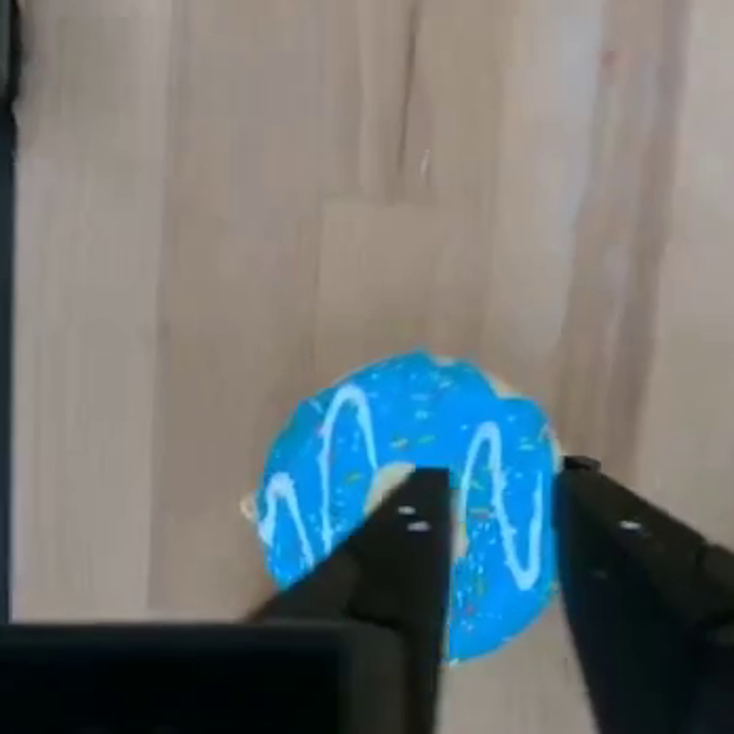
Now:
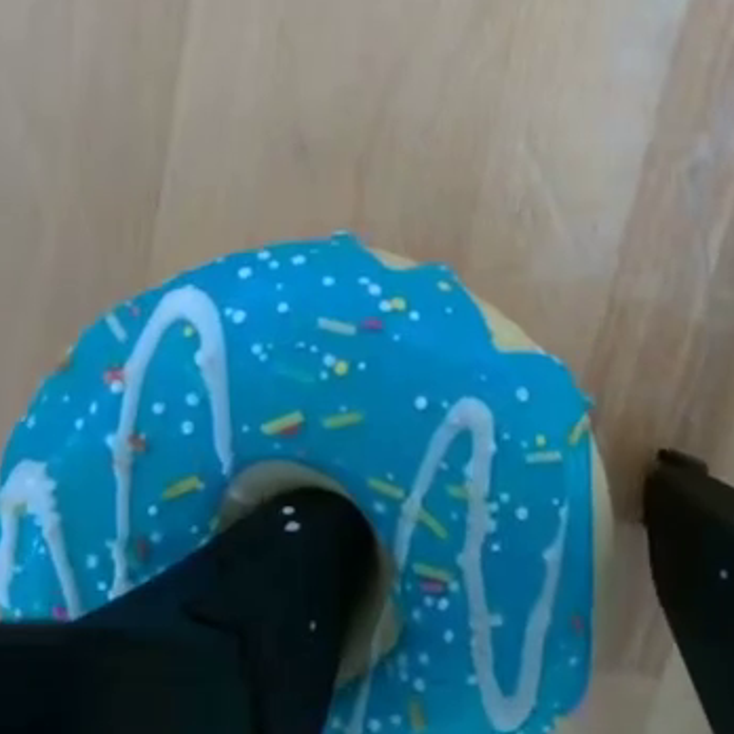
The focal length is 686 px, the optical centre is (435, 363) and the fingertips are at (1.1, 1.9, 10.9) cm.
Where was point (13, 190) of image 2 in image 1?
[243, 345]
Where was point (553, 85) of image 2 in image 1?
[516, 261]
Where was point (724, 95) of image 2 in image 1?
[607, 250]
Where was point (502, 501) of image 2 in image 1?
[508, 470]
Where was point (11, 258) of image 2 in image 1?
[244, 378]
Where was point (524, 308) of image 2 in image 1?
[511, 374]
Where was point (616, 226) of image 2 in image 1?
[558, 326]
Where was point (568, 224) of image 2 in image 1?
[532, 327]
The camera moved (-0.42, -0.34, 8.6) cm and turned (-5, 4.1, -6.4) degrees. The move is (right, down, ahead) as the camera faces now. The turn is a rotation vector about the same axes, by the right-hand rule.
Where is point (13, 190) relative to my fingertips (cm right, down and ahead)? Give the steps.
Same point in image 1: (243, 345)
Lens distortion: small
Without the rotation = (243, 345) rotated by (5, -4.1, 6.4) degrees = (194, 259)
Disparity in x = 194 - 13 = 181 px
Pixels from centre = 194 - 435 = -241 px
Depth = (focal length * move right - pixels from centre * move ahead) / disparity = (686 * (-0.42) - (-241) * 8.6) / 181 = (-288.12 - (-2072.6)) / 181 = 1784.48 / 181 = 9.9 cm
Right of the camera = (x - centre x) * depth / focal length = (13 - 435) * 9.9 / 686 = -6.1 cm
Down from the camera = (y - centre y) * depth / focal length = (190 - 363) * 9.9 / 686 = -2.5 cm
From the fingertips = (right, down, depth) - fingertips = (-6.1, -2.5, 9.9) - (1.1, 1.9, 10.9) = (-7.2, -4.4, -1.0) cm
Between the fingers? no
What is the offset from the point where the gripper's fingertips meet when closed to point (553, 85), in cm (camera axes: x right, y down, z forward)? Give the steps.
Same point in image 1: (516, 261)
Lens distortion: small
Without the rotation = (516, 261) rotated by (5, -4.1, 6.4) degrees = (482, 207)
Disparity in y = 207 - 85 = 122 px
Pixels from centre = 207 - 363 = -156 px
Depth = (focal length * move down - pixels from centre * move ahead) / disparity = (686 * (-0.34) - (-156) * 8.6) / 122 = (-233.24 - (-1341.6)) / 122 = 1108.36 / 122 = 9.1 cm
Right of the camera = (x - centre x) * depth / focal length = (553 - 435) * 9.1 / 686 = 1.6 cm
Down from the camera = (y - centre y) * depth / focal length = (85 - 363) * 9.1 / 686 = -3.7 cm
From the fingertips = (right, down, depth) - fingertips = (1.6, -3.7, 9.1) - (1.1, 1.9, 10.9) = (0.5, -5.6, -1.8) cm
Between the fingers? no
